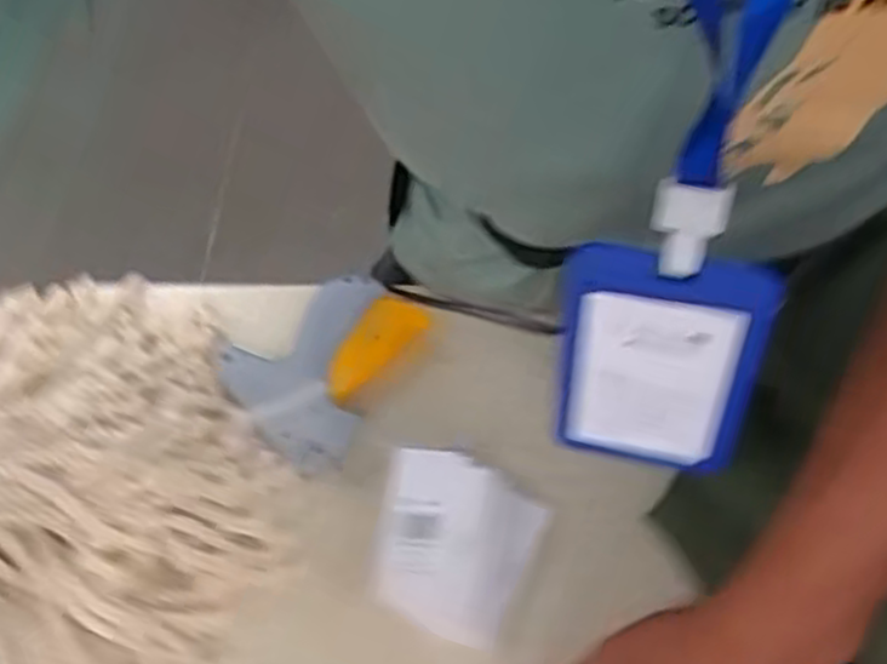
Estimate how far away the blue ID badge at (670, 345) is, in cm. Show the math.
Endpoints: (562, 294), (784, 294)
Real span ≈ 8.1 cm
Apparent span = 784 - 562 = 222 px
Focal length ≈ 930 px
Distance = focal length × real span / apparent span = 930 × 8.1 / 222 = 33.9 cm
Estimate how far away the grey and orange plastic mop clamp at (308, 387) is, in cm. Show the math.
Endpoints: (373, 280), (267, 442)
Real span ≈ 11.0 cm
Apparent span = √((373 - 267)² + (442 - 280)²) = 194 px
Distance = focal length × real span / apparent span = 930 × 11.0 / 194 = 52.7 cm
